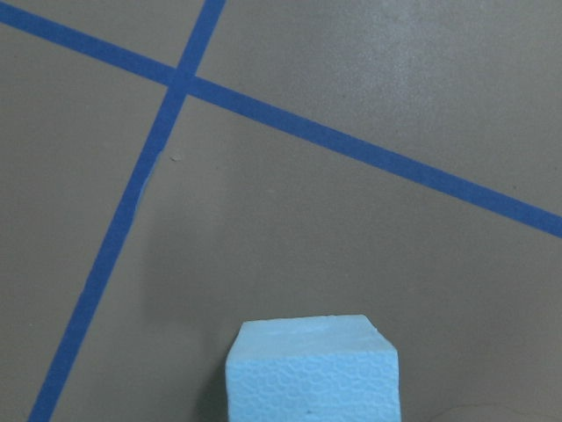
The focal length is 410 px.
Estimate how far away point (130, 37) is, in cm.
20.4
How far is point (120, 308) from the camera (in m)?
0.199
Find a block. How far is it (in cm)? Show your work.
Pixel: (313, 368)
Endpoints: (226, 368), (398, 368)
Size in pixels = 398 − 226 = 172 px
True size ≈ 5.8 cm
Distance = focal length × true size ÷ size in pixels = 410 × 5.8 ÷ 172 = 13.8 cm
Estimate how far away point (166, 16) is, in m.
0.205
